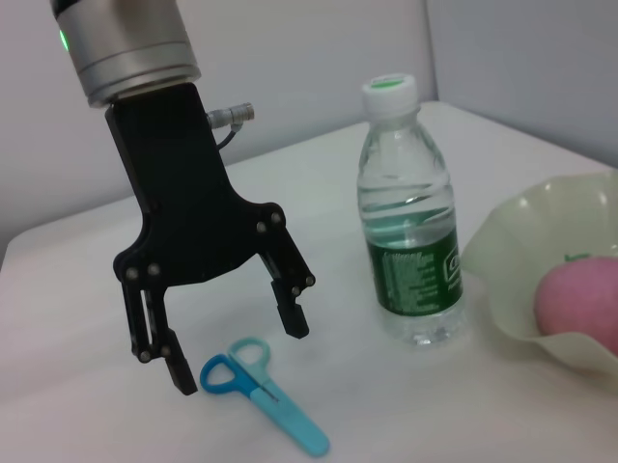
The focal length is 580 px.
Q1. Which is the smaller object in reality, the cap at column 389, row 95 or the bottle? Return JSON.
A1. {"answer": "cap"}

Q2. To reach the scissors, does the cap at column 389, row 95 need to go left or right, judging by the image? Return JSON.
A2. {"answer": "left"}

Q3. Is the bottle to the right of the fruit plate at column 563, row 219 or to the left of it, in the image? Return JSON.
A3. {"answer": "left"}

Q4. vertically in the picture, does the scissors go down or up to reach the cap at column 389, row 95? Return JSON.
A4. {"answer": "up"}

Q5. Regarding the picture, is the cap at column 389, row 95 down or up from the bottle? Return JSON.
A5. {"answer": "up"}

